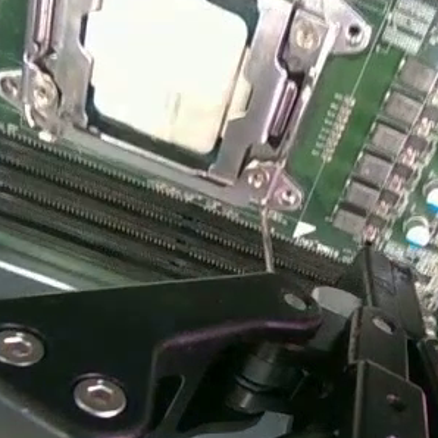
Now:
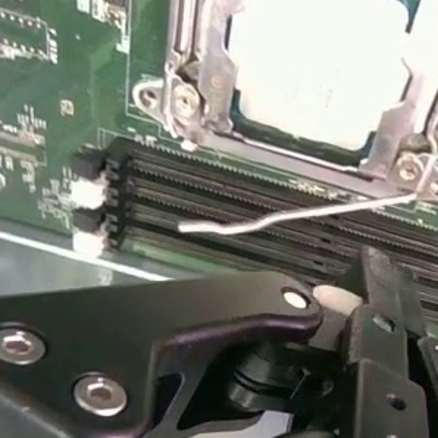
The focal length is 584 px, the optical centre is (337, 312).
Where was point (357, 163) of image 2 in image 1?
[207, 168]
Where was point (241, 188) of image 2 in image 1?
[99, 184]
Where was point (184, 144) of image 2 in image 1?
[42, 135]
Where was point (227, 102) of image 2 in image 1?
[81, 95]
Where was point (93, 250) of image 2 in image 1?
out of view
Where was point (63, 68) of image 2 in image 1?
out of view
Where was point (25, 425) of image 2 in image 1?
on the gripper
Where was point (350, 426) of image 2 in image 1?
on the gripper
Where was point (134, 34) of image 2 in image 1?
out of view
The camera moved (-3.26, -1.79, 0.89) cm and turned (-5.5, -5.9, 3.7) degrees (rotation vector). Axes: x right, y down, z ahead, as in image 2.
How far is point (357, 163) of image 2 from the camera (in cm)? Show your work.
Match in image 1: (207, 168)
Lens distortion: small
Corrected for the turn = (207, 168) rotated by (5.5, 5.9, -3.7) degrees = (255, 117)
Disparity in x = 255 − 357 = -102 px
Pixels from centre = 255 − 337 = -82 px
Depth = (focal length × move right − pixels from centre × move ahead) ÷ disparity = (584 × (-3.26) − (-82) × 0.89) ÷ (-102) = (-1903.84 − (-72.98)) ÷ (-102) = -1830.86 ÷ (-102) = 17.9 cm
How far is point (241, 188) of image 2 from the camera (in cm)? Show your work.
Match in image 1: (99, 184)
Lens distortion: small
Corrected for the turn = (99, 184) rotated by (5.5, 5.9, -3.7) degrees = (152, 143)
Disparity in x = 152 − 241 = -89 px
Pixels from centre = 152 − 337 = -185 px
Depth = (focal length × move right − pixels from centre × move ahead) ÷ disparity = (584 × (-3.26) − (-185) × 0.89) ÷ (-89) = (-1903.84 − (-164.65)) ÷ (-89) = -1739.19 ÷ (-89) = 19.5 cm
